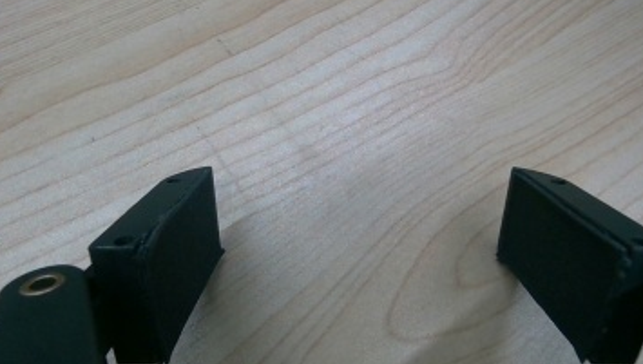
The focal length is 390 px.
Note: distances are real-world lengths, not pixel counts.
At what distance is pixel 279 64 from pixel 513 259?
0.092 meters

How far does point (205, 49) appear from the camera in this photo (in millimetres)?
136

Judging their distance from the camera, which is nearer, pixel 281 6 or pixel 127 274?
pixel 127 274

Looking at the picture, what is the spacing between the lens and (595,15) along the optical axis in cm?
14.2

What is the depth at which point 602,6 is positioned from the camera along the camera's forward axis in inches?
5.67

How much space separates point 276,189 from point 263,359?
44 mm

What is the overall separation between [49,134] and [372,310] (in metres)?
0.109

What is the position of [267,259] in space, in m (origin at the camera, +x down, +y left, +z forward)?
(0.020, 0.014, 0.103)

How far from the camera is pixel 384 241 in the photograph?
0.341ft

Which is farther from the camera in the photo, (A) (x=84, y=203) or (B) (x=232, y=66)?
(B) (x=232, y=66)

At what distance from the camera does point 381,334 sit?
94mm

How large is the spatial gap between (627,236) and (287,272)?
72 mm

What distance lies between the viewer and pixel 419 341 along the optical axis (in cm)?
9.3

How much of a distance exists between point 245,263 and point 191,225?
29 mm

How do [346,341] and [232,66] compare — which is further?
[232,66]

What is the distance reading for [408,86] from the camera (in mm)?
128

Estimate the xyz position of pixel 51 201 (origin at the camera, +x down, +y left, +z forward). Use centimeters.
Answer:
(0.6, 7.5, 11.1)

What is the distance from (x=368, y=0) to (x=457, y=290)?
0.353ft

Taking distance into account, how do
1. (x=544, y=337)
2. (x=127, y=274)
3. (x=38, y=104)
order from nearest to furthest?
(x=127, y=274) < (x=544, y=337) < (x=38, y=104)

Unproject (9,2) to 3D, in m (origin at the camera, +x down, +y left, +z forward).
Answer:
(-0.066, 0.115, 0.148)

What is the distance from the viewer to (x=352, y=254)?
0.103 metres

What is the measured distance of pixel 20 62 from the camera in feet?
0.441

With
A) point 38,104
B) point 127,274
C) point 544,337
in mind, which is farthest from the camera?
point 38,104
